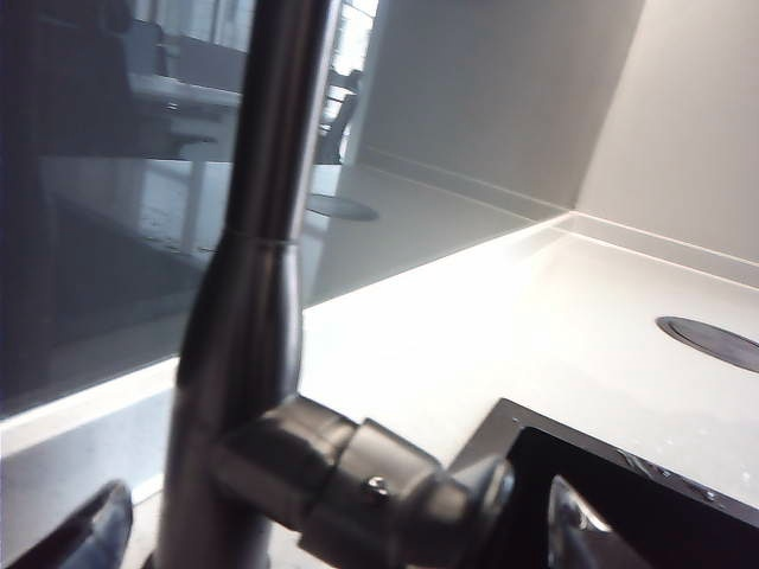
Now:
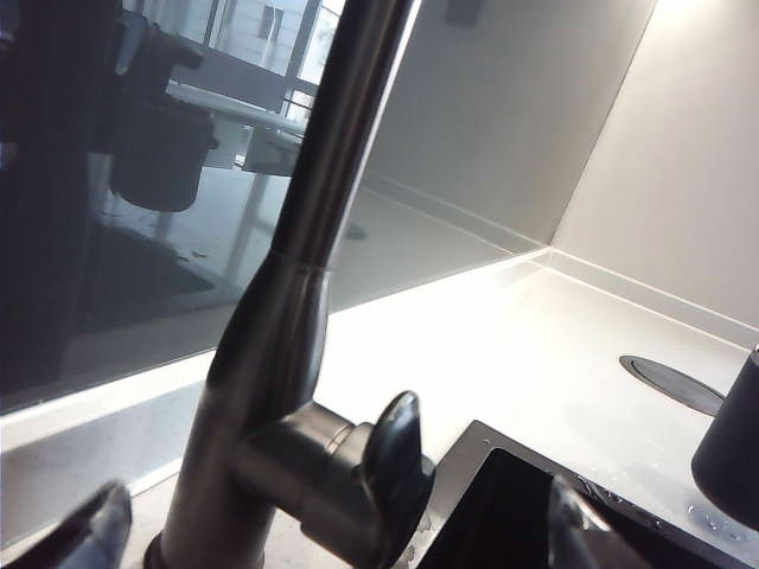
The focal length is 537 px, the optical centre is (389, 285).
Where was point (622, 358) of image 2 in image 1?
[659, 320]
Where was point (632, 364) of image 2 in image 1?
[670, 325]
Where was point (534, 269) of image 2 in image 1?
[558, 235]
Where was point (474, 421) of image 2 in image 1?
[502, 399]
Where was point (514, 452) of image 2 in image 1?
[546, 429]
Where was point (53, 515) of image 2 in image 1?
[37, 532]
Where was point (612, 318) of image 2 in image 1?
[646, 279]
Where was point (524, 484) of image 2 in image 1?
[560, 462]
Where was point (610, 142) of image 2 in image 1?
[629, 95]
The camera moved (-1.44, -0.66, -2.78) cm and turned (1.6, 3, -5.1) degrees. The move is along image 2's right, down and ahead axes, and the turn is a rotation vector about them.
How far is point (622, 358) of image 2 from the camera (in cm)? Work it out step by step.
Same point in image 1: (659, 320)
Lens distortion: small
Without the rotation = (659, 320) rotated by (-1.6, -3, 5.1) degrees = (621, 356)
Disparity in y = 356 - 358 = -2 px, too small to triangulate
Depth by eye: about 78.1 cm
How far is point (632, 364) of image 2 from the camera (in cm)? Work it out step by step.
Same point in image 1: (670, 325)
Lens distortion: small
Without the rotation = (670, 325) rotated by (-1.6, -3, 5.1) degrees = (631, 362)
Disparity in y = 362 - 364 = -2 px, too small to triangulate
Depth by eye: about 77.0 cm
